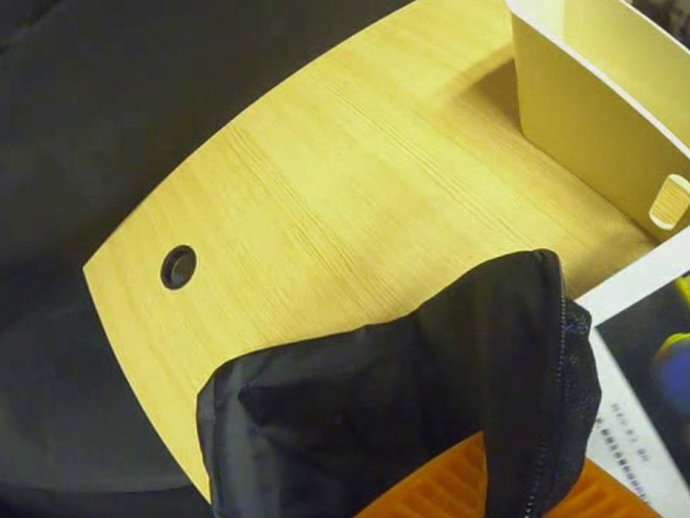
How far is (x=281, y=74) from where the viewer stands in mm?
572

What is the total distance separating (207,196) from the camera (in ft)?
1.824

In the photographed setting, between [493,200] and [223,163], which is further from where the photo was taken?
[223,163]

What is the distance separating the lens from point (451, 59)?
1.684 feet

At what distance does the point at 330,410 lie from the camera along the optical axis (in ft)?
1.132

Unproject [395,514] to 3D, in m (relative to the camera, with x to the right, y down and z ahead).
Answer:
(0.006, 0.067, 0.092)

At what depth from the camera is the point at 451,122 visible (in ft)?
1.560

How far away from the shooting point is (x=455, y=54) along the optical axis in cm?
51.4

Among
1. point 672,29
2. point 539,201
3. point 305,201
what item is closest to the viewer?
point 672,29

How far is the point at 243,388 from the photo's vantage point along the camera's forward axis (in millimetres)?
377

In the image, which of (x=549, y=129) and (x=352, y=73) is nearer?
(x=549, y=129)

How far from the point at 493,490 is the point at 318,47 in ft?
2.015

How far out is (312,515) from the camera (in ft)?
1.014

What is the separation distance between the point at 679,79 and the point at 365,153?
1.086 ft

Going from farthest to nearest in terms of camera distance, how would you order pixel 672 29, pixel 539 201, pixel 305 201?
pixel 305 201 → pixel 539 201 → pixel 672 29

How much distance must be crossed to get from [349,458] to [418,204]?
0.276 meters

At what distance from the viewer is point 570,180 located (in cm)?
40.2

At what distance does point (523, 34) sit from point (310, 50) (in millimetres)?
346

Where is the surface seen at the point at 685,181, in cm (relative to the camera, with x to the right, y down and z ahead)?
(23.7, -6.6, 25.4)

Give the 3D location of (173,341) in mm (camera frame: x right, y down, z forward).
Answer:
(-206, 102, 497)

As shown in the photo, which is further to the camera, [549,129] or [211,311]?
[211,311]

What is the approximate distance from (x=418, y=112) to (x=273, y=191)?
0.194m

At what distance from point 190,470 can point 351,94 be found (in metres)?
0.522
